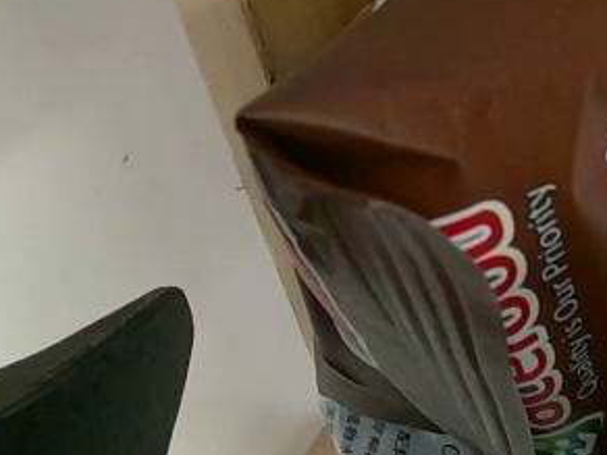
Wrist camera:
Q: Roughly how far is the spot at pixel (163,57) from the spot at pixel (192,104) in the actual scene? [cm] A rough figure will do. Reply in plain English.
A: About 3 cm, straight-line.
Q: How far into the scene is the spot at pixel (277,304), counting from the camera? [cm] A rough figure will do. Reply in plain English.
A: Roughly 50 cm.
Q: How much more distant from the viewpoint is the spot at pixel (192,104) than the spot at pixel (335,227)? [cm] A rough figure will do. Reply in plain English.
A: It's 34 cm deeper.
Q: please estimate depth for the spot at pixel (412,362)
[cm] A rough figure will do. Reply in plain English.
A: It's roughly 11 cm from the lens.
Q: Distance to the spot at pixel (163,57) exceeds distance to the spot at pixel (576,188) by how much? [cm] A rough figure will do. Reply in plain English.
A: Depth difference is 32 cm.
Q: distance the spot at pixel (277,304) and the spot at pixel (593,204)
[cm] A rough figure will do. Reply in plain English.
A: Approximately 41 cm.
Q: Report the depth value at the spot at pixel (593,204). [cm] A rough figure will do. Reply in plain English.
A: I'd say 10 cm.
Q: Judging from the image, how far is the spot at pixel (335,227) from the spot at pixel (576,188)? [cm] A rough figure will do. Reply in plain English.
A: Roughly 3 cm.
